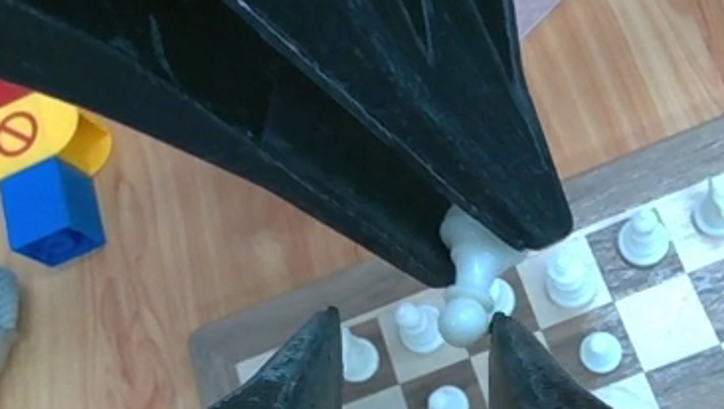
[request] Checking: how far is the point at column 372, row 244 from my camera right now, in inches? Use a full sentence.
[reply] The camera's distance to the point at column 372, row 244 comes out to 5.8 inches.
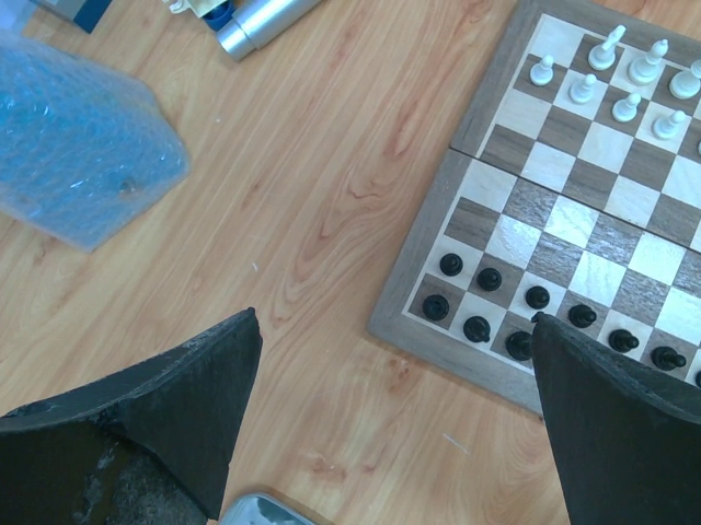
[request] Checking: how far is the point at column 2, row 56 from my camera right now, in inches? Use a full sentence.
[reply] The camera's distance to the point at column 2, row 56 comes out to 10.7 inches.
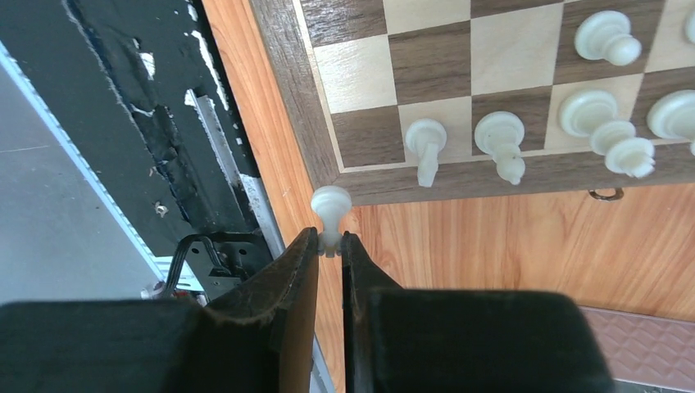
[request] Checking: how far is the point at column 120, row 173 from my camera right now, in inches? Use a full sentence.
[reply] The camera's distance to the point at column 120, row 173 comes out to 9.4 inches.
